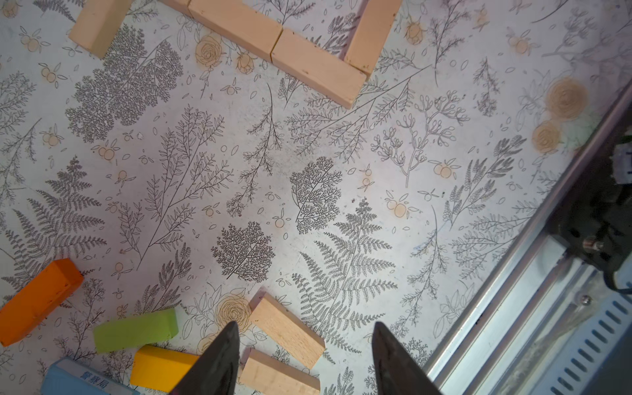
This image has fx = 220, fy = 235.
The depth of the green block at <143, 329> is 213 mm.
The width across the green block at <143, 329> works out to 27 mm.
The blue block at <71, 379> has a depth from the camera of 211 mm.
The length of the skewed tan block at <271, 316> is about 74 mm.
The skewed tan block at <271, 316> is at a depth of 208 mm.
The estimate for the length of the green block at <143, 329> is 81 mm.
